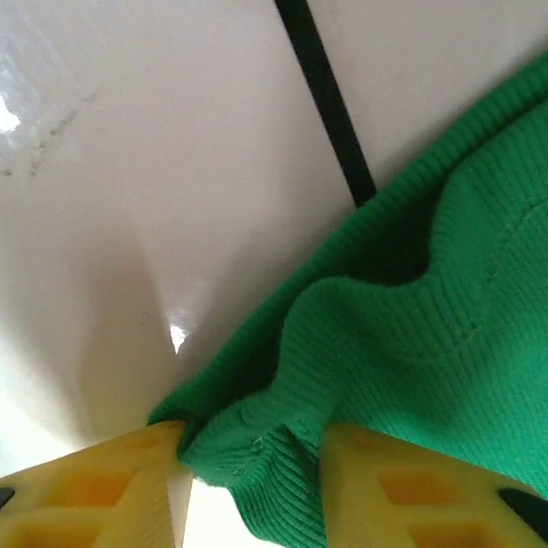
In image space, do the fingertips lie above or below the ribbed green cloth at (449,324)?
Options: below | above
below
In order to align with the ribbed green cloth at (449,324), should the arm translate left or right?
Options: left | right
right
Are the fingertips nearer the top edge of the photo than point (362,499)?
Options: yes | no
yes
